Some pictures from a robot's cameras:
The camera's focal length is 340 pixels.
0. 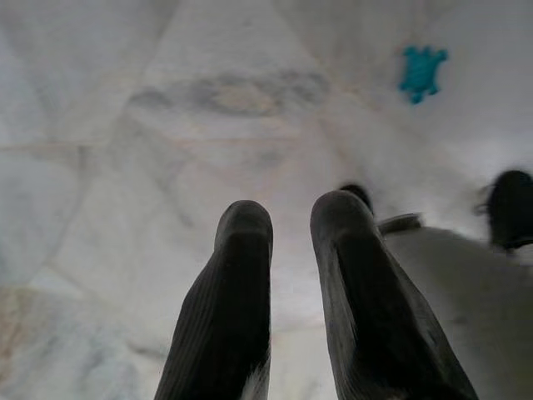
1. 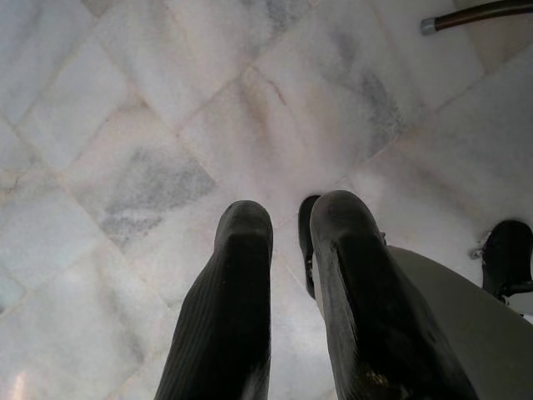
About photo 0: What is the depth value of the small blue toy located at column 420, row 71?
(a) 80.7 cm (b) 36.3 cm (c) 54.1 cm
c
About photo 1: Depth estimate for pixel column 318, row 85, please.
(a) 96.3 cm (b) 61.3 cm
b
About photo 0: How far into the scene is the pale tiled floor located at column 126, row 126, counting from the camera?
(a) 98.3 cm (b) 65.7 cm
b
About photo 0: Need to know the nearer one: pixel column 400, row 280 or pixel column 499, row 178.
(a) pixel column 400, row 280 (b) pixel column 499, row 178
a
